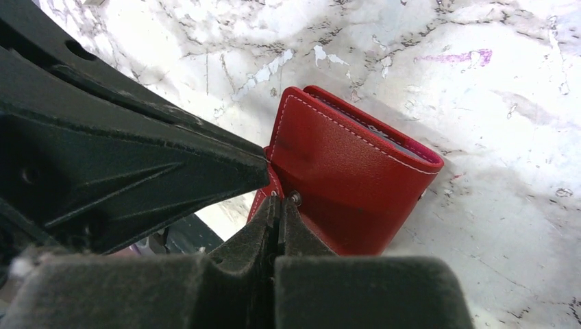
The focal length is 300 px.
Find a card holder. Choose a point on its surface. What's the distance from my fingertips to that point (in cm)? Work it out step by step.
Where the fingertips would meet: at (281, 204), depth ≈ 14.9 cm
Card holder: at (360, 171), depth ≈ 12.7 cm
Ahead = object depth - fingertip depth = 12.7 - 14.9 = -2.2 cm
Right of the fingertips ≈ 3.4 cm
Down from the fingertips ≈ -1.7 cm
Distance = √(ahead² + right² + down²) = √((-2.2)² + 3.4² + (-1.7)²) = 4.4 cm
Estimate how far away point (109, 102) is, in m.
0.099
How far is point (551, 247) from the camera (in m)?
0.106
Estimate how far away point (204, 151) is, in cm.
10.9
